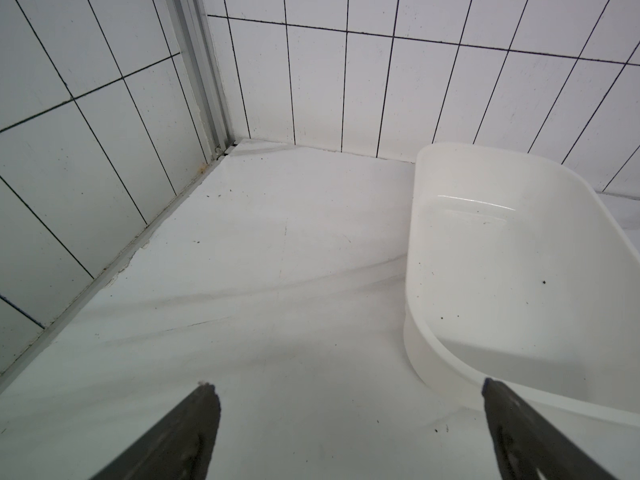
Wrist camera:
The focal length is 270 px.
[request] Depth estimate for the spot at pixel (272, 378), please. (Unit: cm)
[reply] 18.7 centimetres.
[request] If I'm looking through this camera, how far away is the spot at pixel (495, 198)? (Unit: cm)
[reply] 30.6 centimetres.
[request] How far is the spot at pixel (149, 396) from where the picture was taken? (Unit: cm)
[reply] 18.4 centimetres.
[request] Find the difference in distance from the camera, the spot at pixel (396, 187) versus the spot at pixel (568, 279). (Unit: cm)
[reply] 10.6 centimetres.
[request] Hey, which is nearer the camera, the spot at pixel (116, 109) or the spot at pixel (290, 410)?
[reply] The spot at pixel (290, 410).
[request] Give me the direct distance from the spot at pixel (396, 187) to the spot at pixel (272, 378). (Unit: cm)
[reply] 25.0 centimetres.
